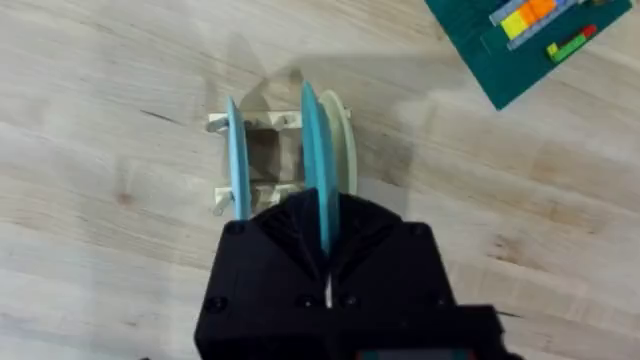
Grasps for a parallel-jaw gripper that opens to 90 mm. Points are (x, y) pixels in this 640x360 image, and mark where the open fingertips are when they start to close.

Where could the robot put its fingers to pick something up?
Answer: [[564, 7], [572, 83]]

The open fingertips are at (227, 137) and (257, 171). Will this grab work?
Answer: No

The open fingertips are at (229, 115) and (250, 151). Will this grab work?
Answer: No

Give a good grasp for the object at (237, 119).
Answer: [[220, 156], [264, 152]]

